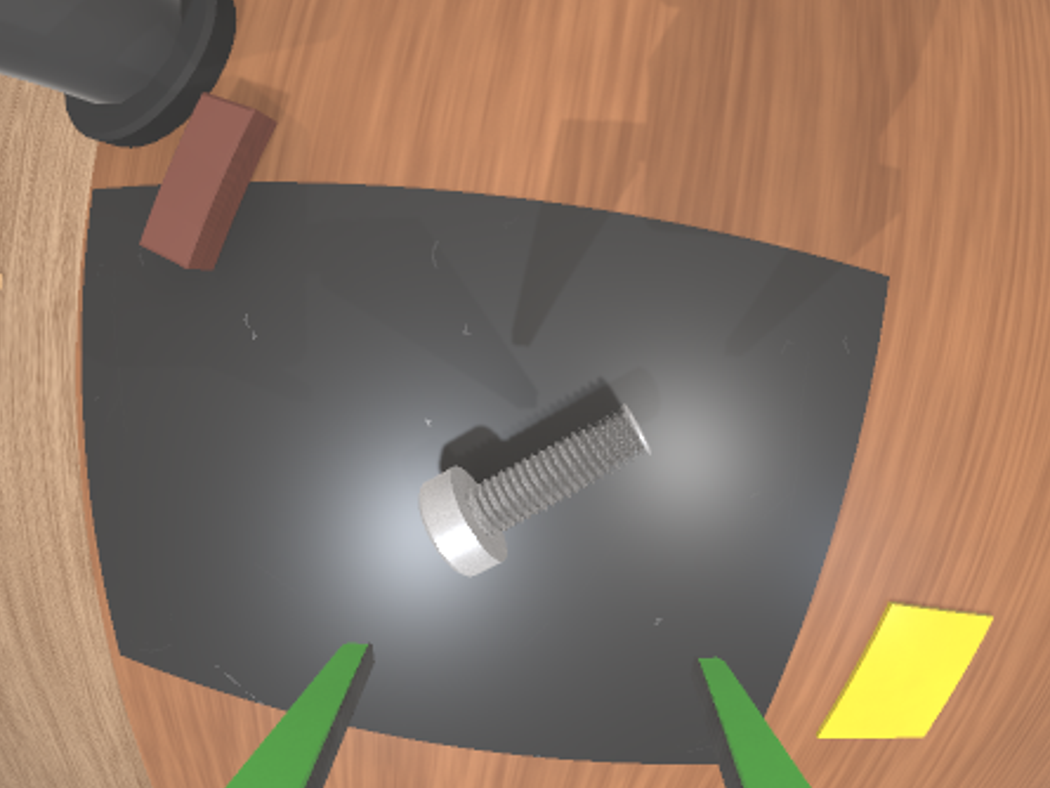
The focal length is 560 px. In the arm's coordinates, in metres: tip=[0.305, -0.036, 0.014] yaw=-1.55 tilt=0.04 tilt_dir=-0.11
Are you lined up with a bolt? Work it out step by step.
Bolt: pixel (517, 491)
Spot straight below the gripper: (538, 487)
Gap right in the picture ≈ -0.007 m
Gap up in the picture ≈ 0.007 m
Picture right, in the arm's axes = (cos(yaw), sin(yaw)) = (cos(-1.55), sin(-1.55)) = (0.021, -1.000)
Picture up, in the arm's axes = (-sin(yaw), cos(yaw)) = (1.000, 0.021)
Move = gap right * picture right + gap up * picture up = -0.007 * (0.021, -1.000) + 0.007 * (1.000, 0.021) = (0.007, 0.007) m
Target = tip + move = (0.305, -0.036) + (0.007, 0.007) = (0.312, -0.029) m
Distance to move = sqrt(0.007^2 + 0.007^2) = 0.010 m
Lined up (within 0.02 m)? 0.010 < 0.02, so yes
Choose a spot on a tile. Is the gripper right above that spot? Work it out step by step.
Tile: pixel (904, 673)
Spot straight below the gripper: (538, 487)
Gap right in the picture ≈ 0.199 m
Gap up in the picture ≈ -0.103 m
Picture right, in the arm's axes = (cos(yaw), sin(yaw)) = (cos(-1.55), sin(-1.55)) = (0.021, -1.000)
Picture up, in the arm's axes = (-sin(yaw), cos(yaw)) = (1.000, 0.021)
Move = gap right * picture right + gap up * picture up = 0.199 * (0.021, -1.000) + (-0.103) * (1.000, 0.021) = (-0.099, -0.201) m
Target = tip + move = (0.305, -0.036) + (-0.099, -0.201) = (0.206, -0.237) m
Distance to move = sqrt((-0.099)^2 + (-0.201)^2) = 0.224 m
Lined up (within 0.02 m)? 0.224 >= 0.02, so no
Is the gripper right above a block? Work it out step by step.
Block: pixel (206, 182)
Spot straight below the gripper: (538, 487)
Gap right in the picture ≈ -0.126 m
Gap up in the picture ≈ 0.116 m
Picture right, in the arm's axes = (cos(yaw), sin(yaw)) = (cos(-1.55), sin(-1.55)) = (0.021, -1.000)
Picture up, in the arm's axes = (-sin(yaw), cos(yaw)) = (1.000, 0.021)
Move = gap right * picture right + gap up * picture up = -0.126 * (0.021, -1.000) + 0.116 * (1.000, 0.021) = (0.113, 0.128) m
Target = tip + move = (0.305, -0.036) + (0.113, 0.128) = (0.418, 0.092) m
Distance to move = sqrt(0.113^2 + 0.128^2) = 0.171 m
Lined up (within 0.02 m)? 0.171 >= 0.02, so no
